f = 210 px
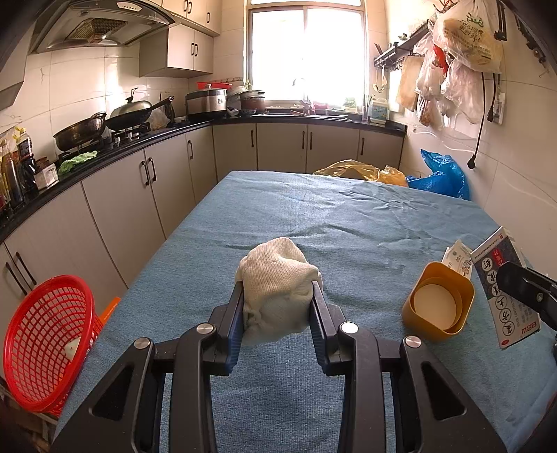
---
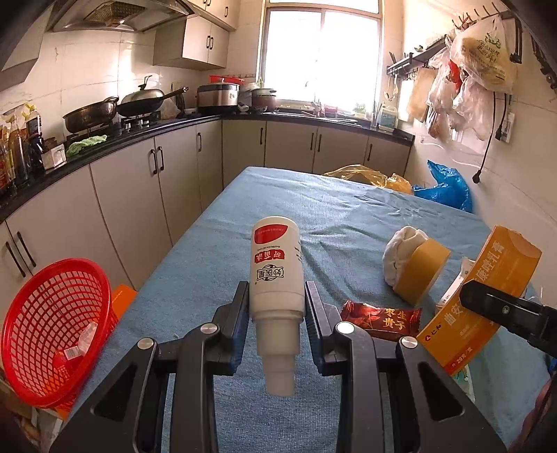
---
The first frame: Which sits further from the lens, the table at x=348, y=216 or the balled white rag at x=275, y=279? The table
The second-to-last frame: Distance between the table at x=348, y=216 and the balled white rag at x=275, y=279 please About 0.26 m
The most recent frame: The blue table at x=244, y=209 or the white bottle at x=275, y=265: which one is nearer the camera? The white bottle
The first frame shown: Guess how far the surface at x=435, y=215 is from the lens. About 0.35 m
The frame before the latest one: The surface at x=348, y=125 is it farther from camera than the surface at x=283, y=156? No
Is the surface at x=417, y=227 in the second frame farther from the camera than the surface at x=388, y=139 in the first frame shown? No
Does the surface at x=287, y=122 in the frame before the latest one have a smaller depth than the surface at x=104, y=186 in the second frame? No
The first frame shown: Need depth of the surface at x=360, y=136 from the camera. About 1.30 m
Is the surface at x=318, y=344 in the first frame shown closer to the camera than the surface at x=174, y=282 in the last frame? Yes
